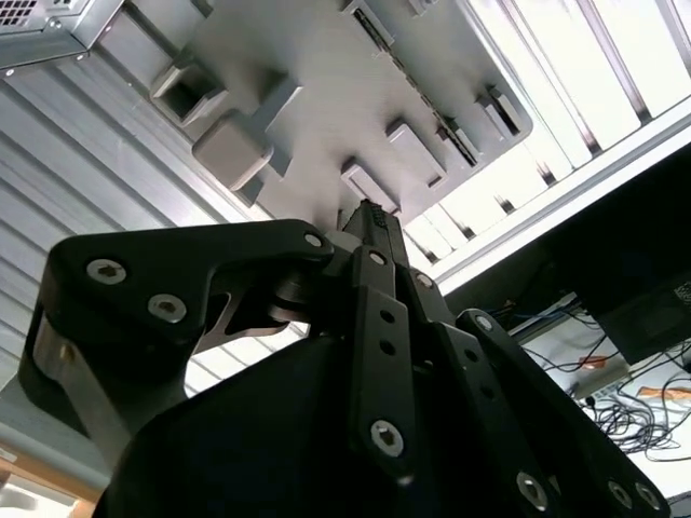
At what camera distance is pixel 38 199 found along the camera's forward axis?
0.378 m

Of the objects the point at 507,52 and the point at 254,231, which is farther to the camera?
the point at 507,52

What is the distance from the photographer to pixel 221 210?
37.9 centimetres

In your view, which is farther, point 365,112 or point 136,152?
point 136,152

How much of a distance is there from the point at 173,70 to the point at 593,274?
3.827ft

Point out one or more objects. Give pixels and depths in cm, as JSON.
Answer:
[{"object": "holder plate", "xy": [325, 87], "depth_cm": 31.5}]

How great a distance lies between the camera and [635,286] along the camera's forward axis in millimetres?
1013

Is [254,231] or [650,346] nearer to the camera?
[254,231]

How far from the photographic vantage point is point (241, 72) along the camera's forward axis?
313mm

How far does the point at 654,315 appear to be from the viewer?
100.5cm

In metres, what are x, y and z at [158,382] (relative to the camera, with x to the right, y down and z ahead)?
(-0.032, 0.022, 0.074)

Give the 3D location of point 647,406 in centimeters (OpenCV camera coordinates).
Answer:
(106.4, 53.0, 148.4)

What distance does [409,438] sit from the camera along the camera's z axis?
6.8cm

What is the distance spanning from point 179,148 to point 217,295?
29.0cm

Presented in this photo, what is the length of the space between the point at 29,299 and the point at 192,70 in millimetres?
307

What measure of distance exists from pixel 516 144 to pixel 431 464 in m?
0.311

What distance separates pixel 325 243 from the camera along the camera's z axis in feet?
0.386

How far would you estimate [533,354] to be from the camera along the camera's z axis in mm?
1385
